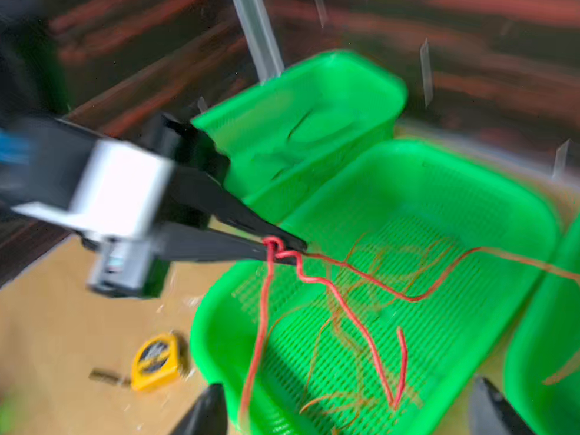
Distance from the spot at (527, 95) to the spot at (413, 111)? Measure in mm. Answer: Best guess: 225 mm.
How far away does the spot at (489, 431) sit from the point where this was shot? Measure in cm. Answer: The spot at (489, 431) sits about 7.8 cm away.
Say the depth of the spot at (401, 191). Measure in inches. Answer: I'd estimate 23.0 in.
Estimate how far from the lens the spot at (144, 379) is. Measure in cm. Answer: Its depth is about 53.0 cm.
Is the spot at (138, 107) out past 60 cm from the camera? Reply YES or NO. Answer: YES.
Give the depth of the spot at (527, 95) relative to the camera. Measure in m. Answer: About 0.502 m from the camera.
